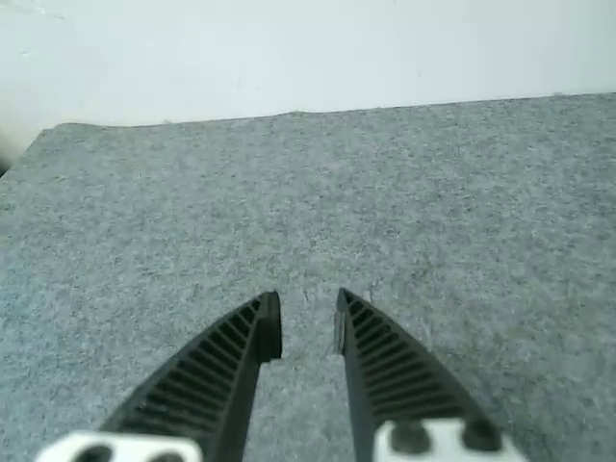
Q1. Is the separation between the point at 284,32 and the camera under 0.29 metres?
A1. no

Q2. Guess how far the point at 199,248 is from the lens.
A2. 36.1 centimetres

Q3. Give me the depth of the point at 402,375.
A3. 9.5 centimetres

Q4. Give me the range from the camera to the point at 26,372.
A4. 29.4 centimetres

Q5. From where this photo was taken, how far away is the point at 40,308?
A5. 32.7 centimetres

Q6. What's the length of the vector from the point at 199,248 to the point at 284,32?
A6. 22.0 centimetres

